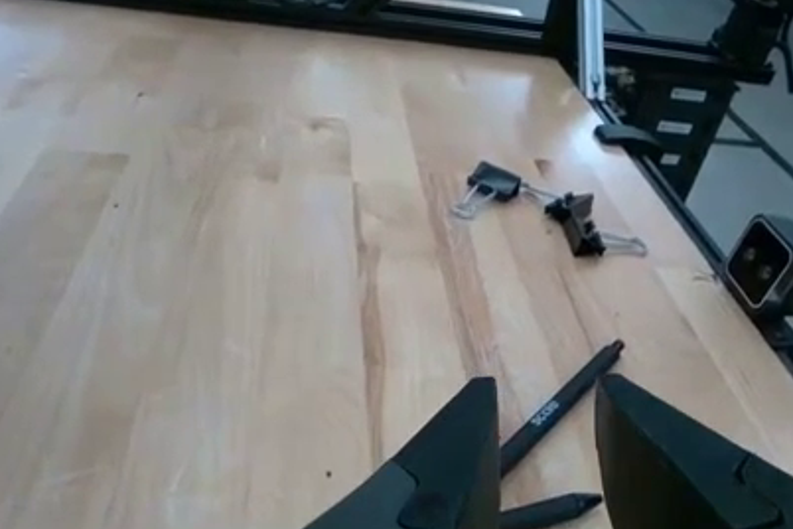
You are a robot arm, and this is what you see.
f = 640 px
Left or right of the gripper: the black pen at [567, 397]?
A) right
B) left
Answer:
A
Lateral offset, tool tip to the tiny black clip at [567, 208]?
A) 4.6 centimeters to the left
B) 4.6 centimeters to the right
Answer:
B
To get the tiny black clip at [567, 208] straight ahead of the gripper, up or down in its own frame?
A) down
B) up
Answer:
A
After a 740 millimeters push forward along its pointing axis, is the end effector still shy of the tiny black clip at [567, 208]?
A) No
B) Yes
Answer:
A
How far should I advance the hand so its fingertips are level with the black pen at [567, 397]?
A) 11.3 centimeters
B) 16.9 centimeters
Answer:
B
